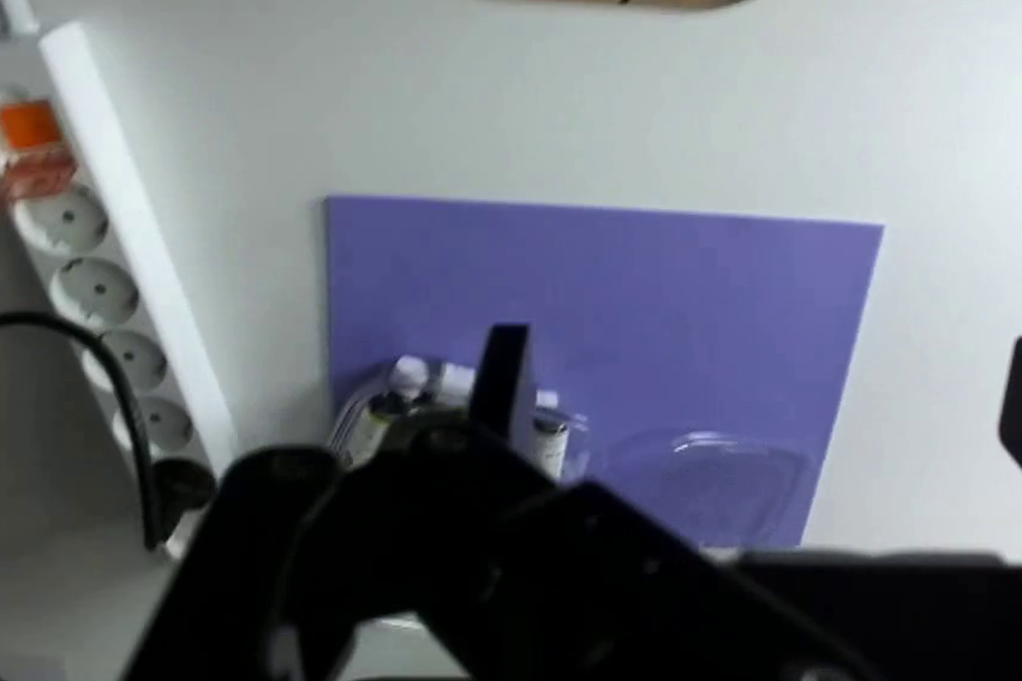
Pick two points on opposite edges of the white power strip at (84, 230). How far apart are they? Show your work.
True size ≈ 22.7 cm
Endpoints: (9, 40), (174, 456)
Apparent size = √((174 − 9)² + (456 − 40)²) = 448 px
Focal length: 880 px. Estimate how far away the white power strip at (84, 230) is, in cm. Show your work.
Depth = focal length × true size ÷ apparent size = 880 × 22.7 ÷ 448 = 44.6 cm
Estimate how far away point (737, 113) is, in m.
0.486
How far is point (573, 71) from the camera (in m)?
0.463
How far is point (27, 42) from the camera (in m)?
0.389
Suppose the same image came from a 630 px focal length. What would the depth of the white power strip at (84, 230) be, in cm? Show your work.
Depth = focal length × true size ÷ apparent size = 630 × 22.7 ÷ 448 = 31.9 cm
